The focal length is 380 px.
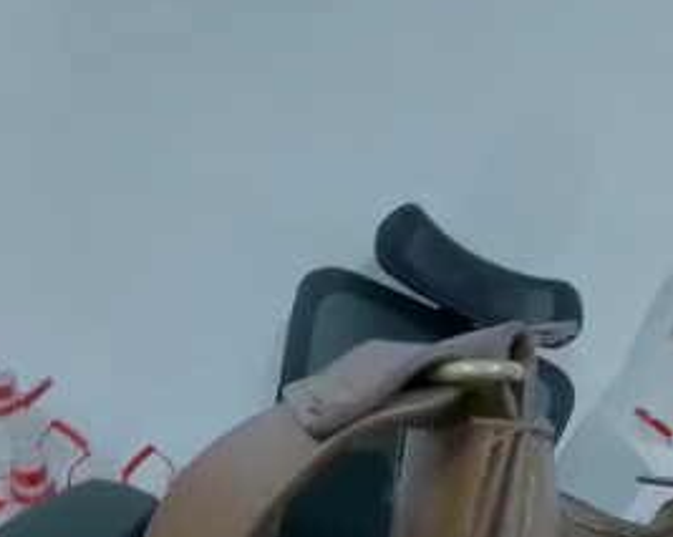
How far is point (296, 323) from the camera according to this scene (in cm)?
63.6

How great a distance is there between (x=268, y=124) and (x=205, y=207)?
0.588ft

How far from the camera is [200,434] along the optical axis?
28.25 inches

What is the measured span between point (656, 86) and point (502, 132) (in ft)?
1.149

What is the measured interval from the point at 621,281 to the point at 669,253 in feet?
0.444

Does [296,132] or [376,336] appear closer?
[376,336]

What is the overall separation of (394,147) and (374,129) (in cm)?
4.6

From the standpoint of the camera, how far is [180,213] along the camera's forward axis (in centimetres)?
76.0

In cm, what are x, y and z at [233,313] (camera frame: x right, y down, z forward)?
(-19.0, 7.6, 73.8)

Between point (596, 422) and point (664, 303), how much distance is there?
30.7 centimetres

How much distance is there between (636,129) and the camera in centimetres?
62.8

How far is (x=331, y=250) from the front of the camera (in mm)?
715

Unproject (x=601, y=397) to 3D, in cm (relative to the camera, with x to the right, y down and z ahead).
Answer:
(58.2, 25.7, 67.3)

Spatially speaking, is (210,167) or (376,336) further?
(210,167)

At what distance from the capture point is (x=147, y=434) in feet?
2.305

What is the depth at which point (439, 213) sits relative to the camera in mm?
694

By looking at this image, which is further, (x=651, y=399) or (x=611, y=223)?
(x=611, y=223)

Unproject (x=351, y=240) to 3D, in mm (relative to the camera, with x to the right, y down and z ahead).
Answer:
(26, -49, 710)

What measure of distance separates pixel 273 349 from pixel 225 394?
0.132 meters

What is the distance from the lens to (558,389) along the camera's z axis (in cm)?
59.3

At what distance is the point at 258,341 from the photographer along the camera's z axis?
0.730 meters
